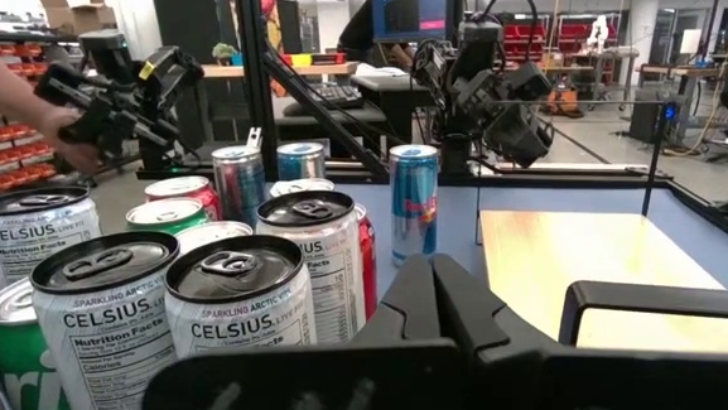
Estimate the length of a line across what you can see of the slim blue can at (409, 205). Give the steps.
Physical size ≈ 5.1 cm
Edges: (391, 205), (437, 205)
Size in the image = 437 − 391 = 46 px
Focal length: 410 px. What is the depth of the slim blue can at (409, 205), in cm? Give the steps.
Depth = focal length × physical size / size in the image = 410 × 5.1 / 46 = 45.5 cm
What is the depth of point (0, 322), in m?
0.192
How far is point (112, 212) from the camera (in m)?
0.682
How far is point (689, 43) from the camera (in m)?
4.628
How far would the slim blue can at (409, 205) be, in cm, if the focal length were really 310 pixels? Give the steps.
Depth = focal length × physical size / size in the image = 310 × 5.1 / 46 = 34.4 cm
